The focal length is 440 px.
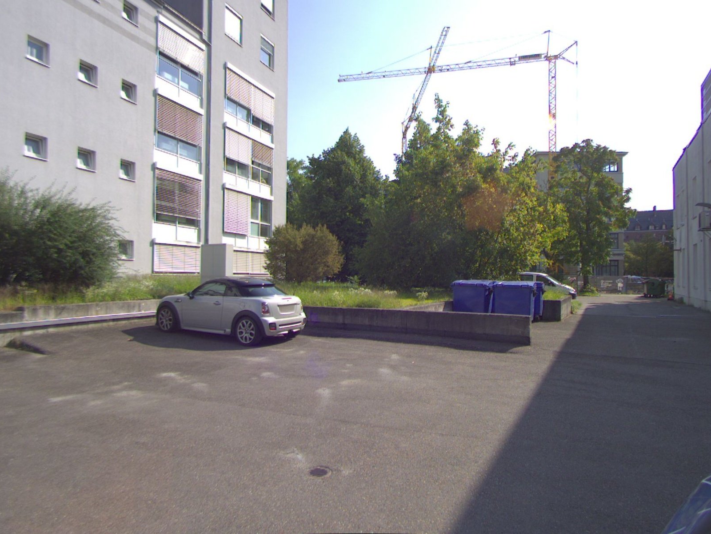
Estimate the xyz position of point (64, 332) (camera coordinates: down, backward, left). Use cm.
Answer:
(132, -932, 607)

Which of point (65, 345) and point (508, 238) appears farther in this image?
point (508, 238)

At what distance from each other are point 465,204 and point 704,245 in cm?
1395

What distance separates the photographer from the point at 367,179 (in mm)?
36867

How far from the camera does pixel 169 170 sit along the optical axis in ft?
64.1

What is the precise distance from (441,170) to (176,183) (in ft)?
38.4

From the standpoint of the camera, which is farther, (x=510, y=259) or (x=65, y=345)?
(x=510, y=259)

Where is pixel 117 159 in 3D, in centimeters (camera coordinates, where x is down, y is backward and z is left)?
(-399, -1721, 920)

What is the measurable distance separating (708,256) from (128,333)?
24.5 metres

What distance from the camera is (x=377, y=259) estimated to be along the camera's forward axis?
19841 mm

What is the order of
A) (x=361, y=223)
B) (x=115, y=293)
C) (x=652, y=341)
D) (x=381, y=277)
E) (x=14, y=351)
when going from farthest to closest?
(x=361, y=223) → (x=381, y=277) → (x=115, y=293) → (x=652, y=341) → (x=14, y=351)

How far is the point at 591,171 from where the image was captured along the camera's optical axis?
42.9 m

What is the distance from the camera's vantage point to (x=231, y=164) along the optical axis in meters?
24.8

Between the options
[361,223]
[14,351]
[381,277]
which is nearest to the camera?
[14,351]

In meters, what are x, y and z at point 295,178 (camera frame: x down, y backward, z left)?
(-9.31, -48.06, 6.56)

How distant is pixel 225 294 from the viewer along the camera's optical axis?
9.67 m

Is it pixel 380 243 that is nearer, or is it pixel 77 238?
pixel 77 238

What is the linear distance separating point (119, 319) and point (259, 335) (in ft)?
14.3

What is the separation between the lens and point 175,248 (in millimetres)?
19765

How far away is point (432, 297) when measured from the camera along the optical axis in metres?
14.8

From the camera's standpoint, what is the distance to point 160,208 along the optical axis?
19006 millimetres

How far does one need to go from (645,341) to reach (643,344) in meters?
0.78

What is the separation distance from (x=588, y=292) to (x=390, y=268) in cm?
2431
